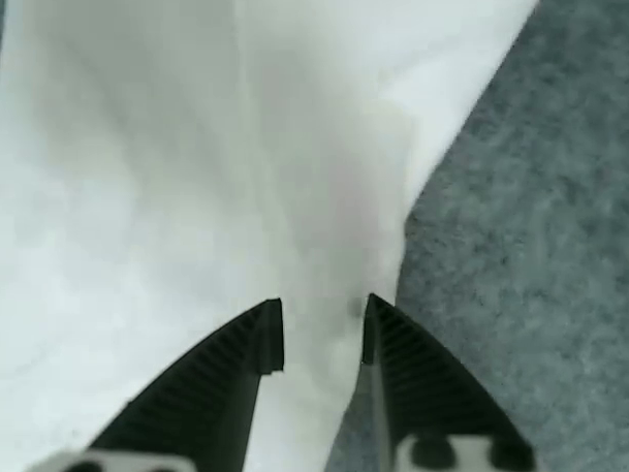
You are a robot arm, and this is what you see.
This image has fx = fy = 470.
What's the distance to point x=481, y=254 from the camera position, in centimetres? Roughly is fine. 17 centimetres from the camera.
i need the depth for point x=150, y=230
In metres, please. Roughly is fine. Estimated at 0.16 metres.
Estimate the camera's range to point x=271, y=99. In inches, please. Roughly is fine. Depth: 6 inches.
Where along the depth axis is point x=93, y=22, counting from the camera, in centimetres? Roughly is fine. 14 centimetres from the camera.
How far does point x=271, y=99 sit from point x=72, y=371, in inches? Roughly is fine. They're about 5 inches apart.
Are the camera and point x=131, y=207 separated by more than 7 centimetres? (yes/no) yes
